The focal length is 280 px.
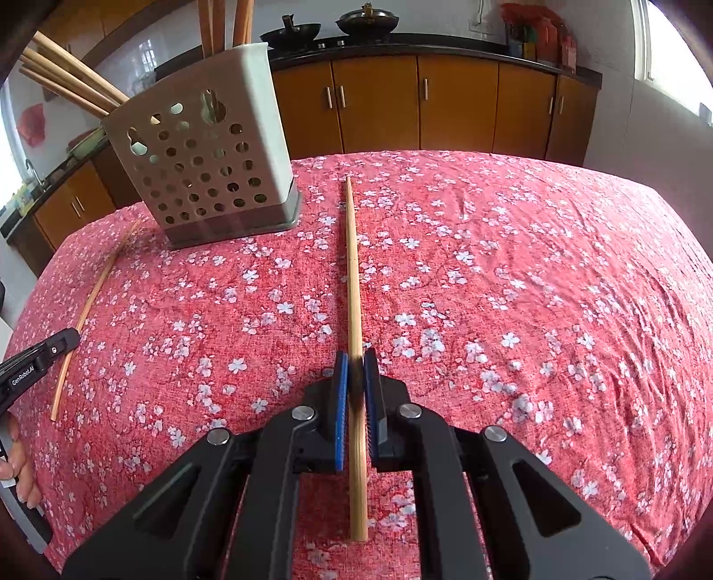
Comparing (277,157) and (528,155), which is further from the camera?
(528,155)

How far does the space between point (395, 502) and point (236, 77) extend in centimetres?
22.9

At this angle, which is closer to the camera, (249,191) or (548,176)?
(249,191)

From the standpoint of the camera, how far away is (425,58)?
0.870 meters

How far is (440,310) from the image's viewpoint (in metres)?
0.148

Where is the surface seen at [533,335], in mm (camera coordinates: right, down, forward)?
(99, 26, 129)

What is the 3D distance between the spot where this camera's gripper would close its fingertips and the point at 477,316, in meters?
0.071

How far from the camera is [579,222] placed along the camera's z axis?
0.633 ft

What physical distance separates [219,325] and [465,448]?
14.9cm

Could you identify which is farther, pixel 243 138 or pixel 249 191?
pixel 249 191

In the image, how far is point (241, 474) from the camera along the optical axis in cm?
6.3

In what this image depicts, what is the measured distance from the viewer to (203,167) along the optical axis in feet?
0.528

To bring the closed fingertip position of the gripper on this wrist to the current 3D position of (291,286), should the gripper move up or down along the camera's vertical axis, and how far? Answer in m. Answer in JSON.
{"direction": "up", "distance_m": 0.039}

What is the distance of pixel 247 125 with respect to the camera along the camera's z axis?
0.465ft

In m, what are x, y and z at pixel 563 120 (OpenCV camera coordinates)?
(1.190, -0.967, 1.004)

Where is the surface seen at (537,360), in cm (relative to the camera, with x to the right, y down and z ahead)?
(9.6, 3.7, 12.0)

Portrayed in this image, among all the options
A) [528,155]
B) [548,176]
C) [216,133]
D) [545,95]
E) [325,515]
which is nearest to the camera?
[325,515]

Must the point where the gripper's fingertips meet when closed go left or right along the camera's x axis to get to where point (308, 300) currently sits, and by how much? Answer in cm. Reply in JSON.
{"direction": "left", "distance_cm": 2.9}

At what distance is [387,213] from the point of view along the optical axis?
211mm

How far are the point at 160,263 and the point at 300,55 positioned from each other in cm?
120.6

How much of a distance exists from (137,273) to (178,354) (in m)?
0.130

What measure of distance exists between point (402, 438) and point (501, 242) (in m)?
0.162

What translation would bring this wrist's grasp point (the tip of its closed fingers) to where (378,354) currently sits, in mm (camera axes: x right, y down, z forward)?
(10, -4, 5)

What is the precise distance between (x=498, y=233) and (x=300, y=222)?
15.6cm

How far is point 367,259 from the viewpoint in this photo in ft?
0.589

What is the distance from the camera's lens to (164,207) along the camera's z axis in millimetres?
183

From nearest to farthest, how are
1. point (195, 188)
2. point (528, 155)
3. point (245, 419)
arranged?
point (245, 419), point (195, 188), point (528, 155)
